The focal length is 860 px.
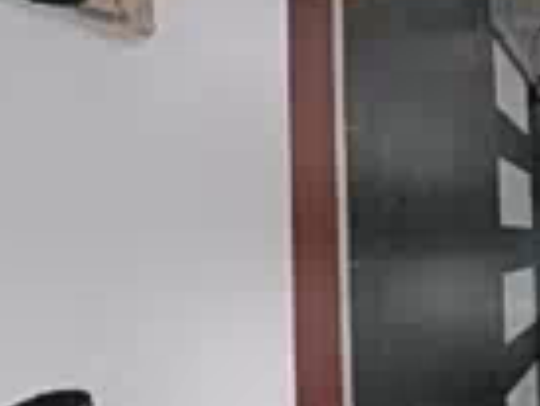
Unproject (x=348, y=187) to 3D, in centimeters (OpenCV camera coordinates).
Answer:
(31.3, -6.1, 330.1)

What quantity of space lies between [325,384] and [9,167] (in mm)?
2682

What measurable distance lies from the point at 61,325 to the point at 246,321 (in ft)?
0.598

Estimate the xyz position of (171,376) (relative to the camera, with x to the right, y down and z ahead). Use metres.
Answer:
(-0.052, 0.095, 0.488)

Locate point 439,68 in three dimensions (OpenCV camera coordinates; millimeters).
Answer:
(979, -770, 4822)

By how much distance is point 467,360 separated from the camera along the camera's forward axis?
5182 mm

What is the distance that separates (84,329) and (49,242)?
47 millimetres

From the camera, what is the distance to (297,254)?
2.794 m

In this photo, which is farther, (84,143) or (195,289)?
(195,289)

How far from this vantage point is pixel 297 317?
2.770 m

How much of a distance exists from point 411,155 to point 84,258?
3836 mm

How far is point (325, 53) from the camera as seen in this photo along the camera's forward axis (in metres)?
3.109

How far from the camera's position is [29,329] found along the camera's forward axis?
15.30 inches

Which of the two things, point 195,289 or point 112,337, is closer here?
point 112,337

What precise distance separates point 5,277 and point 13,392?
0.157 feet

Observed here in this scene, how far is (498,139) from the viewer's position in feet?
22.245

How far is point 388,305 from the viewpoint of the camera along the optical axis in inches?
144.70

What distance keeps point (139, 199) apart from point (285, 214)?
0.182 metres

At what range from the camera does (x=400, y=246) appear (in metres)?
3.895

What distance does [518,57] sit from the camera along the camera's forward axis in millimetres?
7834
